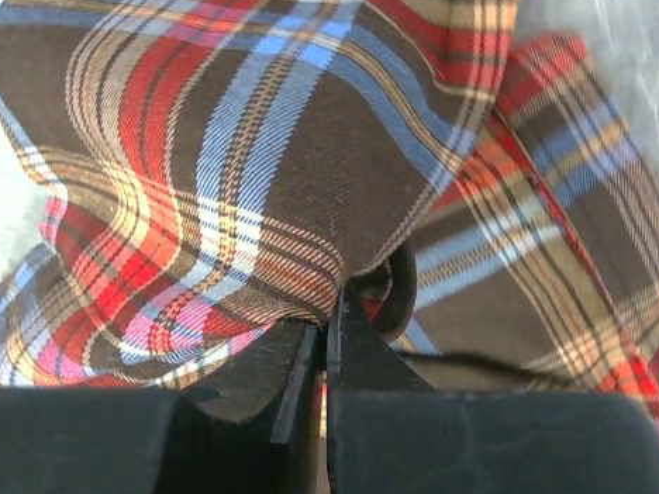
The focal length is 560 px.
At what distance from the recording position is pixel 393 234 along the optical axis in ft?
0.466

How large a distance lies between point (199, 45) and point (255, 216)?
0.056 m

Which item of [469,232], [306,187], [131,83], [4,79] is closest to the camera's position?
[306,187]

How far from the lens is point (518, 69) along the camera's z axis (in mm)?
180

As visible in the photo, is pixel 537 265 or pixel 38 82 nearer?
pixel 38 82

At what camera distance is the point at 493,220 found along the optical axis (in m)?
0.199

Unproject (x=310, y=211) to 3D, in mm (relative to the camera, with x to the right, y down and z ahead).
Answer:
(-4, -8, 126)

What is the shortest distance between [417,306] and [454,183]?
50 millimetres

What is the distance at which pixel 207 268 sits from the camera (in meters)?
0.146

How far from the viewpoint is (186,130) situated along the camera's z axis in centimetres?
13.6

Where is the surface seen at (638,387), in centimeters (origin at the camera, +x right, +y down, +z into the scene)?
(11.9, 5.4, 21.0)

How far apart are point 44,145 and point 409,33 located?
0.120 m

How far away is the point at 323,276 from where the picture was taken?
125mm

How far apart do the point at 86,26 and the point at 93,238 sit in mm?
71

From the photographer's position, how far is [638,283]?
0.196 m

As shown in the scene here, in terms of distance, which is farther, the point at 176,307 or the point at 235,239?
the point at 176,307

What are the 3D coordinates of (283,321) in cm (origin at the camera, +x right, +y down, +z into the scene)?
(-0.9, 1.5, 11.3)

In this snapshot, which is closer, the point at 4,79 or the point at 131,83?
the point at 131,83

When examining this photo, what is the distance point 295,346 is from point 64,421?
65 millimetres

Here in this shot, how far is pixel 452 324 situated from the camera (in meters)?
0.214

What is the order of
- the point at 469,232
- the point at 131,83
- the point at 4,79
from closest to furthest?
1. the point at 131,83
2. the point at 4,79
3. the point at 469,232

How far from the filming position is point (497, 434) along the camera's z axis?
0.032 meters

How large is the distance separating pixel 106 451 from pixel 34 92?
0.534 ft
